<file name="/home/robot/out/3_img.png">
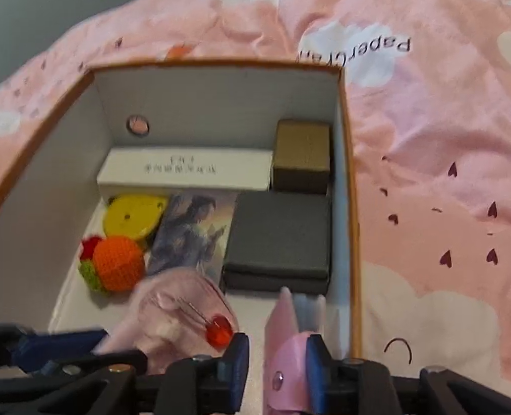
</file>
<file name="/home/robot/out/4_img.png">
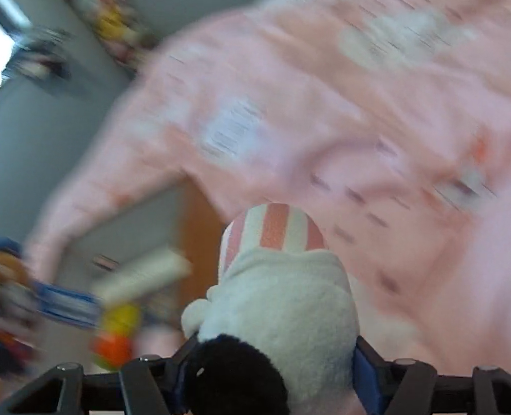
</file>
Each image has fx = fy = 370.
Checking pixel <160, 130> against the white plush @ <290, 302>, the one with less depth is the white plush @ <290, 302>.
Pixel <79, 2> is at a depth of 184 cm.
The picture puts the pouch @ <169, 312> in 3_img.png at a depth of 19 cm.
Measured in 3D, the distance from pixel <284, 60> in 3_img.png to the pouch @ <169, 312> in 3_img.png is 21 cm.
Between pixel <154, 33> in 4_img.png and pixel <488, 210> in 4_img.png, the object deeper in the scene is pixel <154, 33> in 4_img.png.
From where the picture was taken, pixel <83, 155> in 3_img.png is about 31 cm away.
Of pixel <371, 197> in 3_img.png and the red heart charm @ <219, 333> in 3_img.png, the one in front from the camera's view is the red heart charm @ <219, 333> in 3_img.png.
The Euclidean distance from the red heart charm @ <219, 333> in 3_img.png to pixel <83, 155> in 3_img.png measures 21 cm.
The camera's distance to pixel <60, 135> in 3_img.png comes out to 27 cm.
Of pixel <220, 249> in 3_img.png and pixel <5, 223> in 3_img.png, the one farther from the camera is pixel <220, 249> in 3_img.png.
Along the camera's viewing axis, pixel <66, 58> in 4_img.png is 183 cm out.
